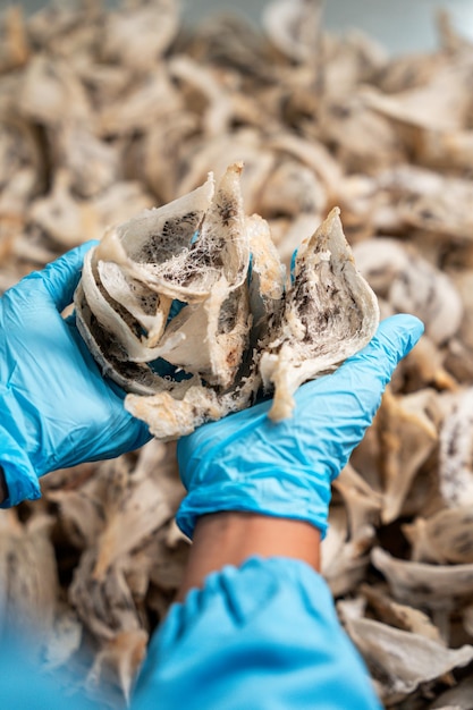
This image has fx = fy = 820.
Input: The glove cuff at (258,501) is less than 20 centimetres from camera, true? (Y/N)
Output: N
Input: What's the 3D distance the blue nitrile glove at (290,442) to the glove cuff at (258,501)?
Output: 4.3 centimetres
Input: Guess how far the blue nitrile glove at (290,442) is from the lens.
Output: 40.0 centimetres
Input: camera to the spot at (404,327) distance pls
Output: 47.7 centimetres
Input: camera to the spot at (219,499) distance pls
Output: 37.5 centimetres
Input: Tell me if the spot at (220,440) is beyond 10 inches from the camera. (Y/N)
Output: Y
